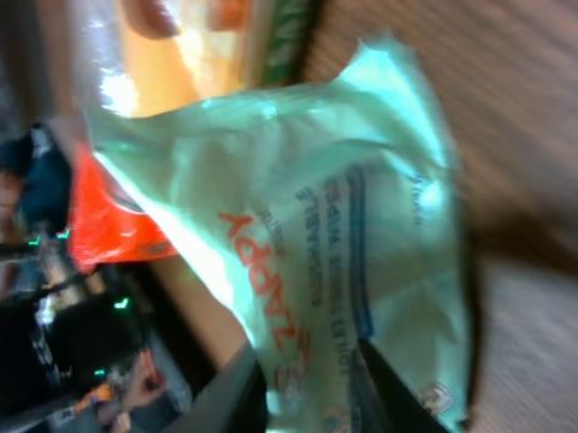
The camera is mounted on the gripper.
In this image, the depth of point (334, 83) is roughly 107 millimetres.
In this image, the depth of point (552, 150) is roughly 79 millimetres.
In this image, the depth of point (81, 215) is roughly 175 millimetres.
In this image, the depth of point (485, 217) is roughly 95 millimetres.
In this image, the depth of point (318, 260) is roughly 84 millimetres.
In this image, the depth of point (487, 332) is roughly 107 millimetres.
